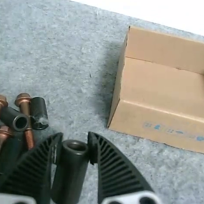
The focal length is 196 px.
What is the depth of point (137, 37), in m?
0.293
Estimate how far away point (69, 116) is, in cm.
23.5
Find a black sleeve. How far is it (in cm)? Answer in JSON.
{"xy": [71, 166], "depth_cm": 11.8}
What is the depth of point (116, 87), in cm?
24.5
